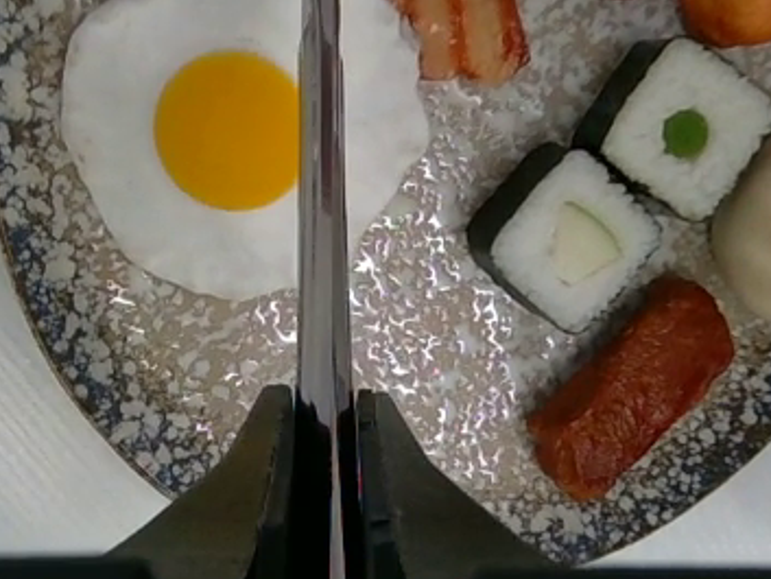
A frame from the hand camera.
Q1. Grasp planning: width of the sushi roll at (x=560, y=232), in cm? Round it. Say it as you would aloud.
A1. four centimetres

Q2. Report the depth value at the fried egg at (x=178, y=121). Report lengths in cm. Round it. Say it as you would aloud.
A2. twenty-one centimetres

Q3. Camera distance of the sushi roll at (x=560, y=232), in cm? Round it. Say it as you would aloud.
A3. twenty-three centimetres

